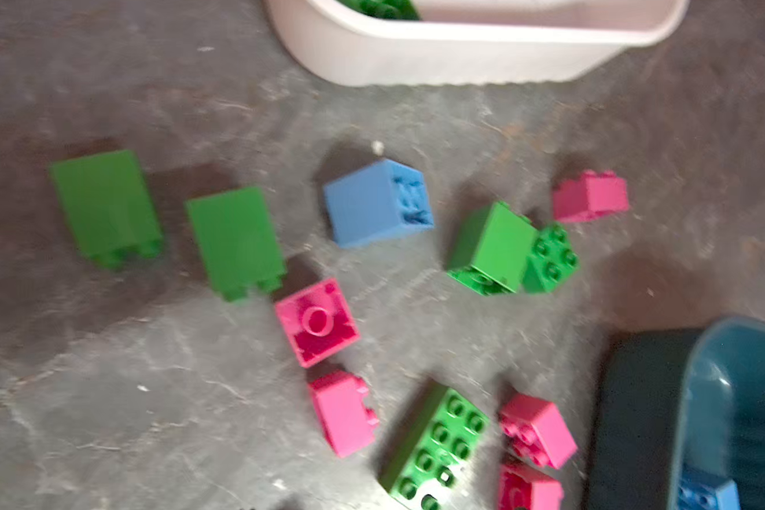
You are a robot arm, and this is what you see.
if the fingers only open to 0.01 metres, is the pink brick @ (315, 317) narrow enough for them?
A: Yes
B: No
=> B
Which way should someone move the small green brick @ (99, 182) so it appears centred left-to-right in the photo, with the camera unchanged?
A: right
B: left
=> A
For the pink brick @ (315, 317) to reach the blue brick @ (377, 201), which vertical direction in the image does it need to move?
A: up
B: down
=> A
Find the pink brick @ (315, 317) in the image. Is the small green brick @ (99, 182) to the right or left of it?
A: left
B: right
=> A
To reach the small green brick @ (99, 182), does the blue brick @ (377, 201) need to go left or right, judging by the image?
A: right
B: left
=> B
